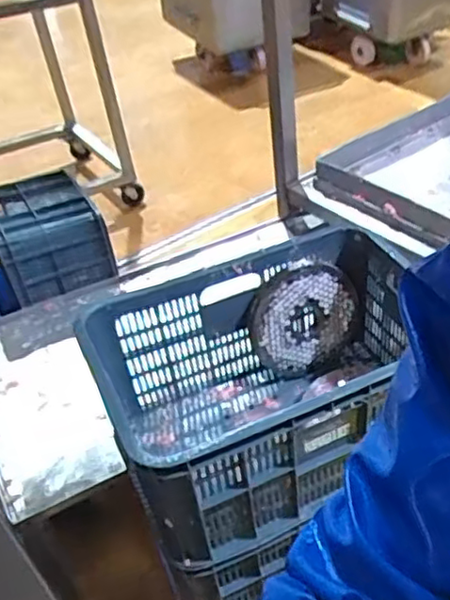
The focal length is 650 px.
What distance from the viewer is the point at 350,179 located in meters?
1.819

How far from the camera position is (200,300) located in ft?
3.706

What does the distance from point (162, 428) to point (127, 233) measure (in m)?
1.546

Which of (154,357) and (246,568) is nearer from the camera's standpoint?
(246,568)

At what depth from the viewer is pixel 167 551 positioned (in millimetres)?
936

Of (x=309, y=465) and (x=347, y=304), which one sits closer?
(x=309, y=465)

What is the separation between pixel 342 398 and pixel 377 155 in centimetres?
130.3

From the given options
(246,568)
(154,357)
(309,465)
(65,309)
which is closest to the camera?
(309,465)

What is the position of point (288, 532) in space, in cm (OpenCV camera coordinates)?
(9.8, 36.1, 96.8)

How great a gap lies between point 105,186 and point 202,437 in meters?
1.694

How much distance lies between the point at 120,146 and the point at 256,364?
1.643 m

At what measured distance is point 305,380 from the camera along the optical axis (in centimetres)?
119.8

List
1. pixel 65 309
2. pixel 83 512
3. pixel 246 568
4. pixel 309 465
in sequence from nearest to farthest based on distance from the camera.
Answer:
1. pixel 309 465
2. pixel 246 568
3. pixel 83 512
4. pixel 65 309

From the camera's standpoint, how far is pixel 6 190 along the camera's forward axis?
182.5 centimetres

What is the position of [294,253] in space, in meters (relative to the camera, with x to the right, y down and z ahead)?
(0.121, -0.077, 1.112)

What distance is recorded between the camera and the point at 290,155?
1.857m

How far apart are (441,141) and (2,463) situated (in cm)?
153.7

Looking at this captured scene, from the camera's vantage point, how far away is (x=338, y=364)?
4.002 ft

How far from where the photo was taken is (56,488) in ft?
4.218

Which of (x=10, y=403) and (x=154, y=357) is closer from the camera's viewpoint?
(x=154, y=357)

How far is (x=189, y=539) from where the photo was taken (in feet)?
3.043

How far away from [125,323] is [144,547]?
1.923 feet

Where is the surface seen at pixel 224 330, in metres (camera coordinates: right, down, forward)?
(0.003, 0.055, 1.150)
